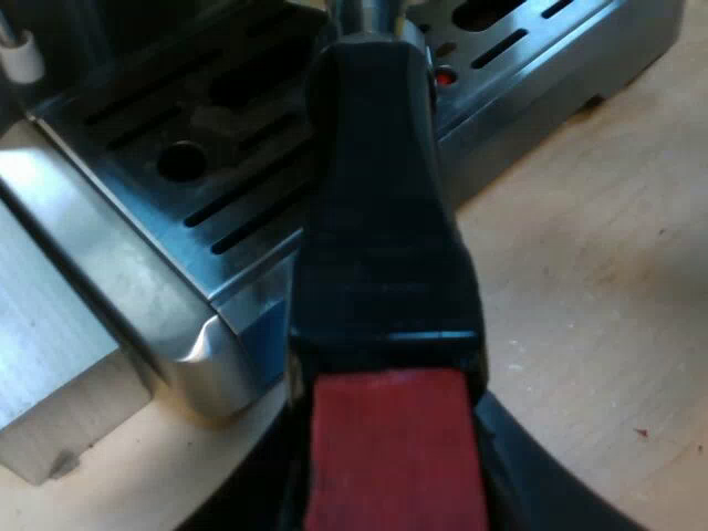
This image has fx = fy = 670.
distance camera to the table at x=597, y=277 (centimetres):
31
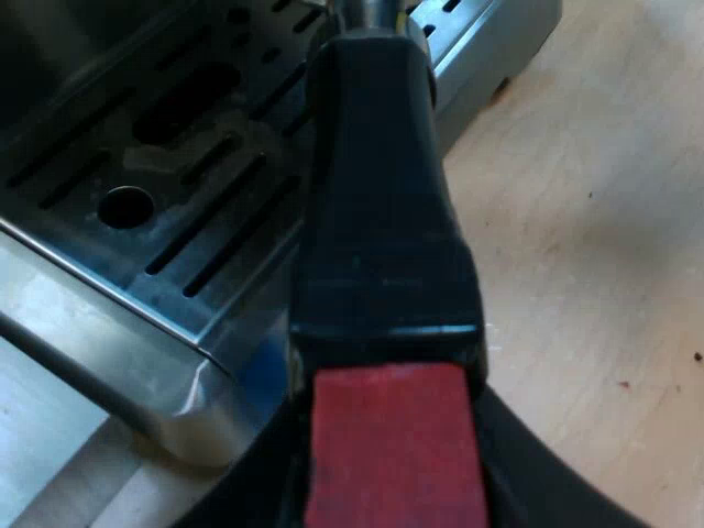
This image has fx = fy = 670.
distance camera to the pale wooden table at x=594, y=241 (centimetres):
32
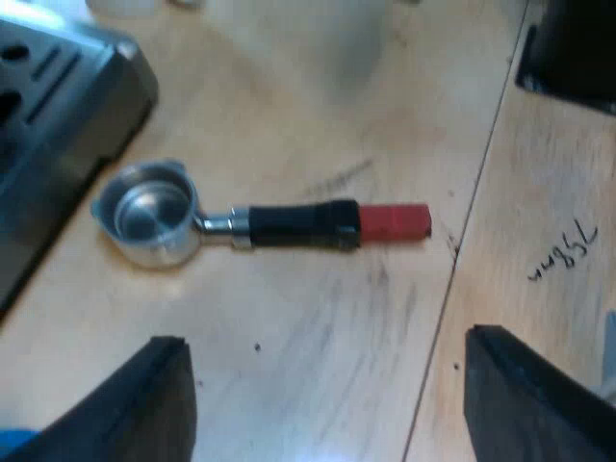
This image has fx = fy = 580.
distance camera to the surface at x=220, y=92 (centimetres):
46
